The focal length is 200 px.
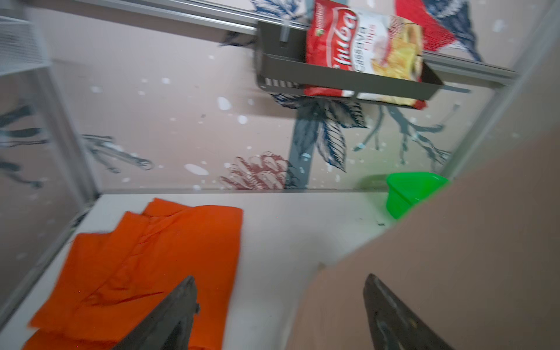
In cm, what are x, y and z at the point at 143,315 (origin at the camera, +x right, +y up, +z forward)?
(-20.2, -20.2, 29.4)

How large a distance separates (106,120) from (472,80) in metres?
1.045

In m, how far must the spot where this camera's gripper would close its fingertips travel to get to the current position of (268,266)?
0.371

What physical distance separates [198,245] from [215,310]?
0.452ft

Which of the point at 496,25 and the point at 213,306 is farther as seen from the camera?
the point at 496,25

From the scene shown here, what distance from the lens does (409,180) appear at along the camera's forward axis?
0.669m

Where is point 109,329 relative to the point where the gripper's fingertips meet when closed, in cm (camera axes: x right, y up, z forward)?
(-24.6, -16.5, 19.2)

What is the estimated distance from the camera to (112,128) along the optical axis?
0.482m

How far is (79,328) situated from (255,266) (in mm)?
278

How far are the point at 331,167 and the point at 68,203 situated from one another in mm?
740

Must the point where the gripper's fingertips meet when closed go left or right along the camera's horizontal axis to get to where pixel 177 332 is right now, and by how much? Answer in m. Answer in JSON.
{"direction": "left", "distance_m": 0.040}

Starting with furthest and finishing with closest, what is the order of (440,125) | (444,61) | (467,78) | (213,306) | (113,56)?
(440,125) → (467,78) → (444,61) → (113,56) → (213,306)

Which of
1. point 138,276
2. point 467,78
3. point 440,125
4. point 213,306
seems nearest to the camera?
point 213,306

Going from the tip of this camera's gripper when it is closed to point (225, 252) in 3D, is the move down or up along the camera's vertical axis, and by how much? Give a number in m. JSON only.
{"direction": "down", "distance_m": 0.112}

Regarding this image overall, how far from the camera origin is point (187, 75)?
1.509ft

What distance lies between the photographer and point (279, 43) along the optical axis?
1.375 feet

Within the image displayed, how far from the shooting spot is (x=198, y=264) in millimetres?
393

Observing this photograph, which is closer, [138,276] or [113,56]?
[138,276]

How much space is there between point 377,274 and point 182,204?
45.1cm

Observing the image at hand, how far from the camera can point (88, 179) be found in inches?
20.24

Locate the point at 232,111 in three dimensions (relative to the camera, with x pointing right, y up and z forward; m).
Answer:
(-0.123, 0.148, 0.527)

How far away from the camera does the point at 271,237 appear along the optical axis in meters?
0.495

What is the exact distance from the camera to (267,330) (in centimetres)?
34.0

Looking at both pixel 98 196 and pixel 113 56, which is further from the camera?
pixel 98 196

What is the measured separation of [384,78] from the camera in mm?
382

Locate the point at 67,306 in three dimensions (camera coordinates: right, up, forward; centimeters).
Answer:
(-32.1, -19.2, 29.8)

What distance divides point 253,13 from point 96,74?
14.02 inches
